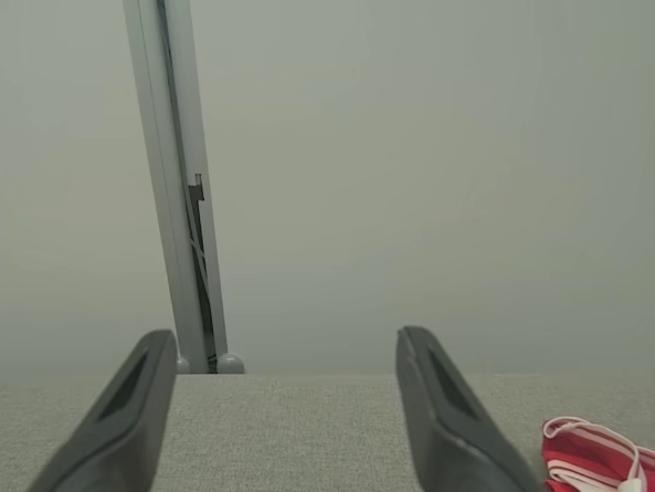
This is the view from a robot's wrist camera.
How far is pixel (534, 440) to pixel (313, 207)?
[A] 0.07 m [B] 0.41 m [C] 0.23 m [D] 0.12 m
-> B
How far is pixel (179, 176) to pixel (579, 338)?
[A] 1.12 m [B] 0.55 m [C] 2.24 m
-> B
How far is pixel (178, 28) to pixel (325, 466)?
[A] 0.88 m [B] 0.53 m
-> B
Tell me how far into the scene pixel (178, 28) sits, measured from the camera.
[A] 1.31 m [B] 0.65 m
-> B
